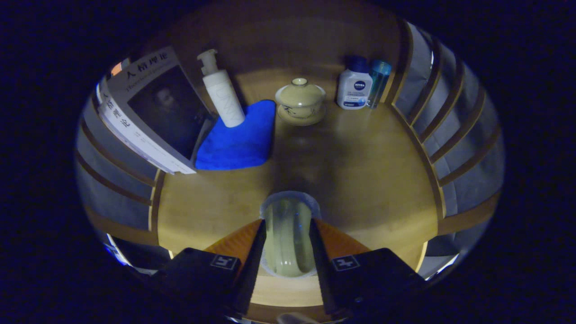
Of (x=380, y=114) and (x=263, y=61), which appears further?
(x=380, y=114)

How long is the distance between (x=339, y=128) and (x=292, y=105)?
90mm

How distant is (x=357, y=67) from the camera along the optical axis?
16.6cm

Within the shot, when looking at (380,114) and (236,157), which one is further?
(380,114)

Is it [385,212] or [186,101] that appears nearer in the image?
[385,212]

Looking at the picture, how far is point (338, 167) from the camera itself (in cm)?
19.4

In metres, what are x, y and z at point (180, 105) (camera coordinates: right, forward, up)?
(-0.199, 0.178, 0.118)

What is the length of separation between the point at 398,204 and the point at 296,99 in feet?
0.752

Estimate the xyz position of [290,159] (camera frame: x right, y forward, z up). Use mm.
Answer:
(-3, 208, 7)

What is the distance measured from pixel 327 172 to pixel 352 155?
1.97 inches

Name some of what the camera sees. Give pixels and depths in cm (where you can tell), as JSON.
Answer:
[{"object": "dark blue cap", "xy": [358, 64], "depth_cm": 16.1}, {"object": "dark portrait cover", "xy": [153, 112]}, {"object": "blue cloth", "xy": [238, 139], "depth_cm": 21.4}, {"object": "saucer", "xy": [301, 122], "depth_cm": 23.2}, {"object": "white pump bottle", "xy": [222, 94], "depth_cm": 19.7}, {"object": "slim teal bottle", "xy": [379, 81], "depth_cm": 18.9}]

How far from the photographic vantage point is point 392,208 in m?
0.152

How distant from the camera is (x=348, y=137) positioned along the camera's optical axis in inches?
8.57

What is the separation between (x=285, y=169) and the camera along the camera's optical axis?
20.0cm

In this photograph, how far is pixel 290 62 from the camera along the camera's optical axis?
18.9 cm

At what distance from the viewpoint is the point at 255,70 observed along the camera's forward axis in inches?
7.80

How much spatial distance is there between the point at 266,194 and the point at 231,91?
20.4 cm

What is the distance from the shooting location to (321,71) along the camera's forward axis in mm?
208
